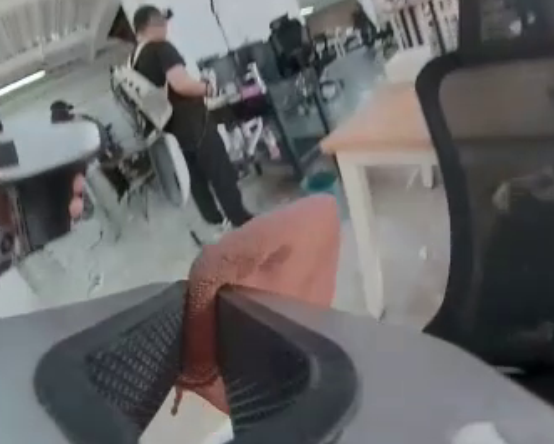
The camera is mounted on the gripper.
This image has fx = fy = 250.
Please tell me the depth of point x=245, y=131 as seen from the camera. I need it in centimeters. Tell me briefly.
Close to 206 centimetres.
Please tell me the depth of point x=305, y=191 as seen from the camera. I need it in centimeters. Tell me briefly.
Close to 157 centimetres.
Please tell me the depth of point x=405, y=84 as seen from the camera. I need it in centimeters. Tell me briefly.
Close to 85 centimetres.
Please tell me the depth of point x=268, y=134 as seen from the camera. I need it in centimeters. Tell me briefly.
Close to 182 centimetres.
